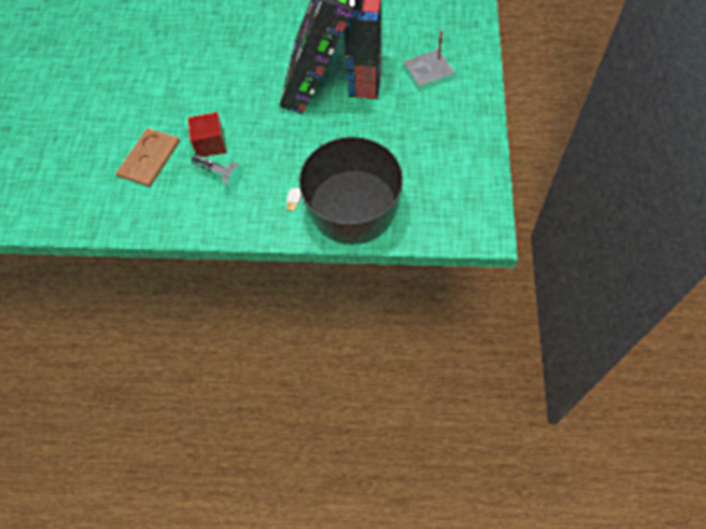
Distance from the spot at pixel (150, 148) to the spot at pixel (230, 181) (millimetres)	153
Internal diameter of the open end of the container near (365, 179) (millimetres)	136
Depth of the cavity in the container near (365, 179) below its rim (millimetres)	72
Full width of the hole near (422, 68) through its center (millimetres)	28
